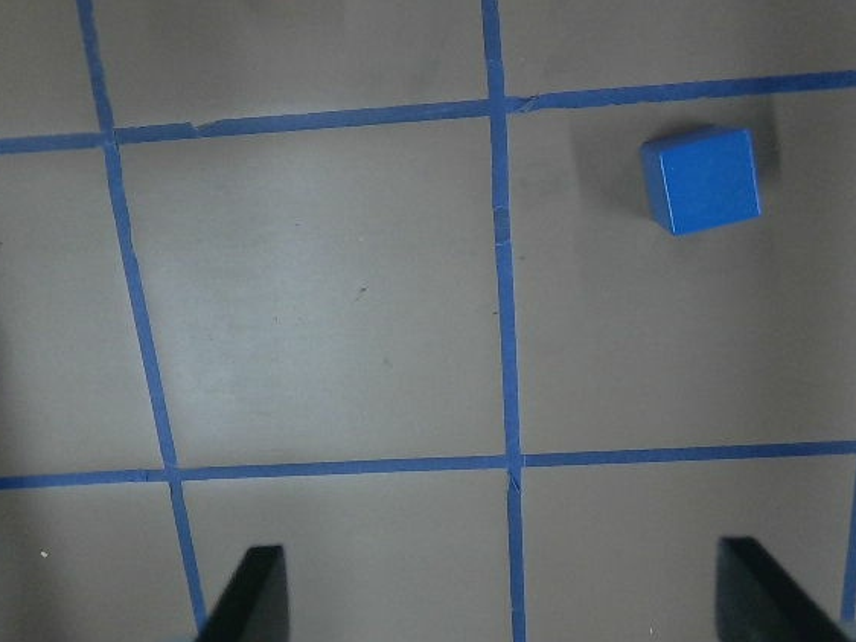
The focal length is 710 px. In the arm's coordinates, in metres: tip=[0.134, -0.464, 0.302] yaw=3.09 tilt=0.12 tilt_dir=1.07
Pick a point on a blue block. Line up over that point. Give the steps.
Blue block: pixel (701, 173)
Where the gripper would land: (491, 293)
Offset right in the picture ≈ 0.114 m
Offset up in the picture ≈ 0.077 m
Picture right, in the arm's axes = (cos(yaw), sin(yaw)) = (cos(3.09), sin(3.09)) = (-0.999, 0.052)
Picture up, in the arm's axes = (-sin(yaw), cos(yaw)) = (-0.052, -0.999)
Move = offset right * picture right + offset up * picture up = 0.114 * (-0.999, 0.052) + 0.077 * (-0.052, -0.999) = (-0.118, -0.071) m
New position = tip + move = (0.134, -0.464) + (-0.118, -0.071) = (0.016, -0.535) m
Distance to move = sqrt((-0.118)^2 + (-0.071)^2) = 0.138 m
Lined up before moving (within 0.02 m)? 0.138 >= 0.02, so no
